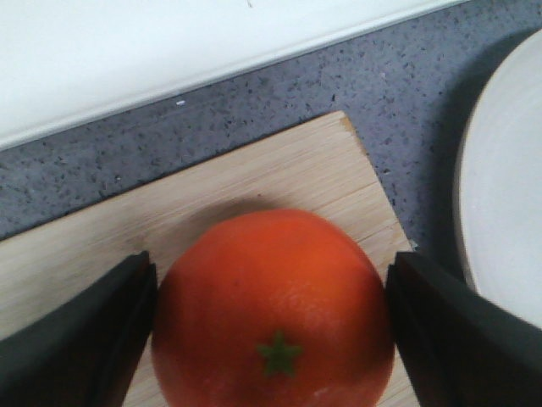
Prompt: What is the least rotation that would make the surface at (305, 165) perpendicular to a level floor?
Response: 88°.

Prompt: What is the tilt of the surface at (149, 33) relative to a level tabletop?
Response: 8°.

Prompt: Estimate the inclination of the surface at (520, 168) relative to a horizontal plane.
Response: 6°.

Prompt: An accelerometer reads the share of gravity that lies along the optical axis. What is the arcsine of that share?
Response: 76°.

